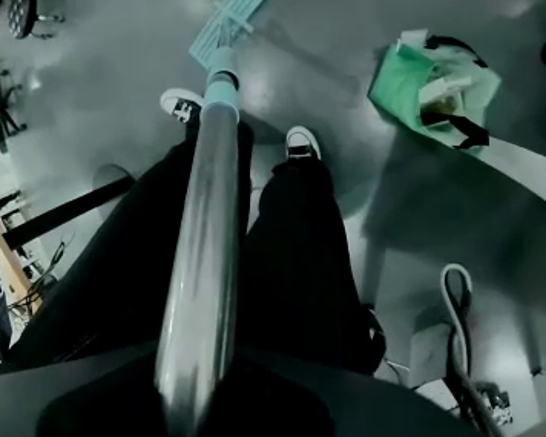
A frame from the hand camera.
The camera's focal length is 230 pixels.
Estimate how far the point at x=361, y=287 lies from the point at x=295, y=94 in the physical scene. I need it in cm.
Roughly 70.9 centimetres
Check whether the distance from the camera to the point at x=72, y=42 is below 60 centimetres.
No
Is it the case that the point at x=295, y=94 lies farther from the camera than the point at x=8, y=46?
No
